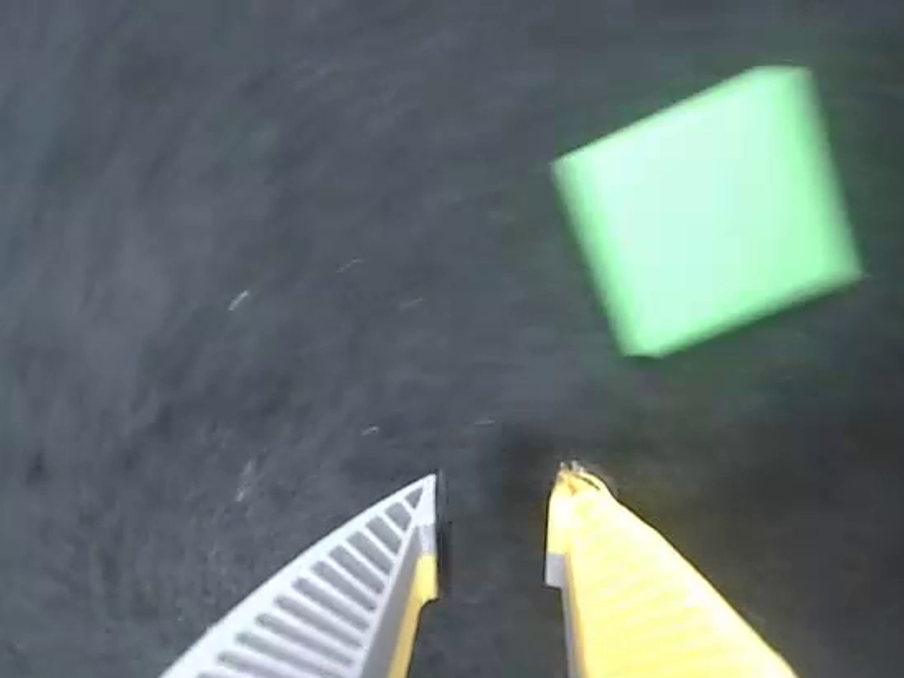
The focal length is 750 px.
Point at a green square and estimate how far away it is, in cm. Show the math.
Location: (708, 215)
Edges: (675, 108), (756, 317)
Apparent size = √((756 - 675)² + (317 - 108)²) = 224 px
Real size ≈ 3.6 cm
Distance = focal length · real size / apparent size = 750 · 3.6 / 224 = 12.1 cm
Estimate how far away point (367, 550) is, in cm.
10.7
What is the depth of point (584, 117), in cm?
12.8
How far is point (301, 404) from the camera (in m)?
0.14
